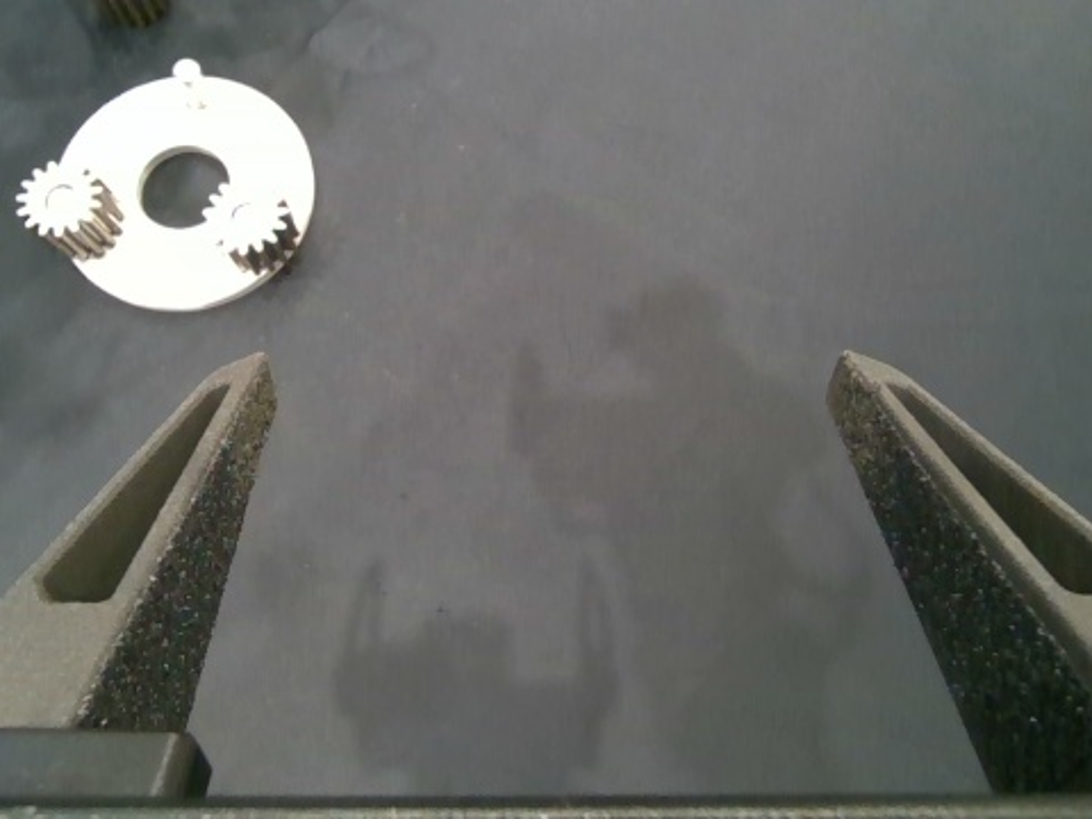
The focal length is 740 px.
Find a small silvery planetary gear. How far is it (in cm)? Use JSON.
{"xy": [71, 214], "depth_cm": 36.5}
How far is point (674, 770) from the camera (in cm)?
34.2
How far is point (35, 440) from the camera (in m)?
0.370
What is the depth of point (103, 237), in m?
0.381
